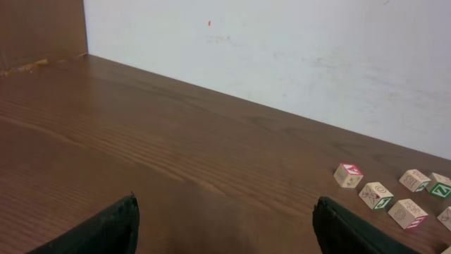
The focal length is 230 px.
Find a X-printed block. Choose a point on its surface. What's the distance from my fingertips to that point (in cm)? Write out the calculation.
Where the fingertips would meet: at (224, 208), depth ~ 9.5 cm
X-printed block: at (348, 176), depth ~ 38.2 cm
Forward = object depth - fingertip depth = 38.2 - 9.5 = 28.7 cm
Right of the fingertips ~ 20.5 cm
Down from the fingertips ~ 4.8 cm
Distance = sqrt(forward**2 + right**2 + down**2) = sqrt(28.7**2 + 20.5**2 + 4.8**2) = 35.6 cm
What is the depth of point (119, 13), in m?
0.58
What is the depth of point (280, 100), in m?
0.60
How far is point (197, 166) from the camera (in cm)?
36.3
